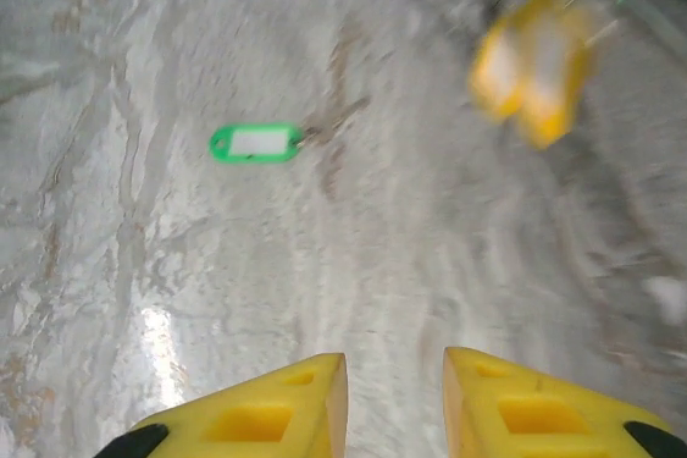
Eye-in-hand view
Vertical direction in the photo, the yellow keys at pixel (530, 72) to the green key at pixel (255, 142): down.
The side of the image the green key at pixel (255, 142) must move toward to reach the yellow keys at pixel (530, 72) is the right.
In distance from the camera, the yellow keys at pixel (530, 72) compared with the green key at pixel (255, 142) is closer.
